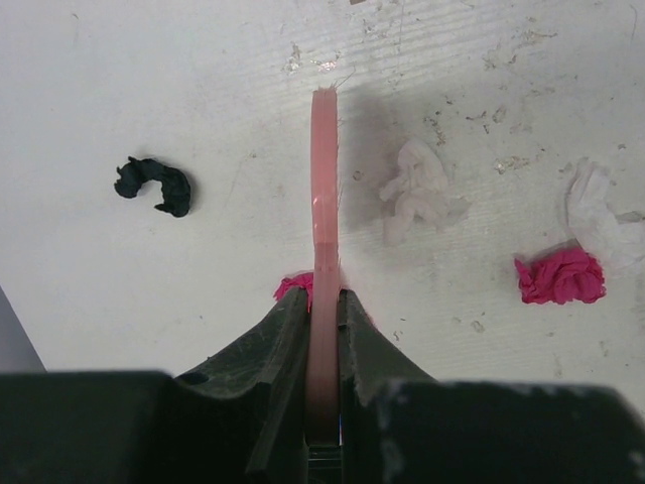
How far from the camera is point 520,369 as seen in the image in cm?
32.9

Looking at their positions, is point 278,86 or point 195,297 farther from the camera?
point 195,297

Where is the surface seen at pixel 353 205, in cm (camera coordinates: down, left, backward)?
(-2.6, -2.3, -31.5)

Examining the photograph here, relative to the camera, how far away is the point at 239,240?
348 millimetres

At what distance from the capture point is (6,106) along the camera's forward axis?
0.354 m

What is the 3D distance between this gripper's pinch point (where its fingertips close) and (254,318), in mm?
233

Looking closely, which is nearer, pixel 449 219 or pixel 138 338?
pixel 449 219

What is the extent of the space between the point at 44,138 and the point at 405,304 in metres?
0.316

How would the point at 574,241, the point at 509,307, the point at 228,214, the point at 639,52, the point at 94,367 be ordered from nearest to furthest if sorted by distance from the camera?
the point at 639,52
the point at 574,241
the point at 509,307
the point at 228,214
the point at 94,367

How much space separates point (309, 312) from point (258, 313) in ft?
0.851

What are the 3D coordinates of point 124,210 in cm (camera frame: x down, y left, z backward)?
(-2.6, 16.2, -36.3)

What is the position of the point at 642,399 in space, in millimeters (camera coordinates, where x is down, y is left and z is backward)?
(119, -241, -313)

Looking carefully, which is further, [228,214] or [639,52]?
[228,214]

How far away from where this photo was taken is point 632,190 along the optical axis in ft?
0.877

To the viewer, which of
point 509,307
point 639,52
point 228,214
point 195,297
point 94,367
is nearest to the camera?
point 639,52

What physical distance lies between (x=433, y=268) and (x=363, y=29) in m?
0.169

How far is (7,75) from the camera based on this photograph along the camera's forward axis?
0.344 m

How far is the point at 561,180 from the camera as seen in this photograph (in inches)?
10.85

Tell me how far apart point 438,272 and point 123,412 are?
303 mm

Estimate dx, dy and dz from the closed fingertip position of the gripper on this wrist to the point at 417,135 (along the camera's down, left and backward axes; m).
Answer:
(-0.089, -0.063, -0.139)

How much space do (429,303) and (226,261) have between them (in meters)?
0.165

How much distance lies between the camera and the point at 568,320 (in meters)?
0.306

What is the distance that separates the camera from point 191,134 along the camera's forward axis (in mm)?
326

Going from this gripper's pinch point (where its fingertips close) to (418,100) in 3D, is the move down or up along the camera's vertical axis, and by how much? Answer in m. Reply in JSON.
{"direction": "up", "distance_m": 0.110}

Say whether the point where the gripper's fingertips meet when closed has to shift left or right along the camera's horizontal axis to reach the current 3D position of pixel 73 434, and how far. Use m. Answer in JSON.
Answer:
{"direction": "left", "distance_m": 0.018}

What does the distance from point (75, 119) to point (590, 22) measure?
14.21 inches

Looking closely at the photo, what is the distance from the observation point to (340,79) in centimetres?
28.7
